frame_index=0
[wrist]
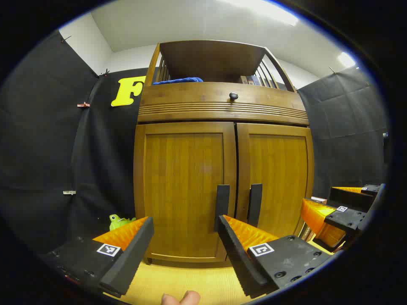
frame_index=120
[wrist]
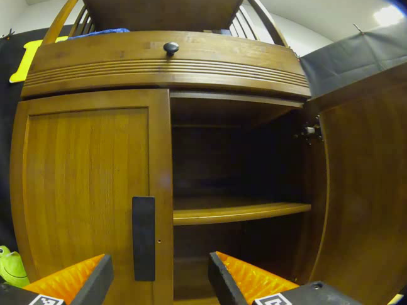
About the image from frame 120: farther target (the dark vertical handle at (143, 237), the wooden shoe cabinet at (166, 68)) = wooden shoe cabinet
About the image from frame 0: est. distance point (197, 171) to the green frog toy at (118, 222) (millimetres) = 451
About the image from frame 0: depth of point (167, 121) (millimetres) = 380
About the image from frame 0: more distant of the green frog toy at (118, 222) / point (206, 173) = green frog toy at (118, 222)
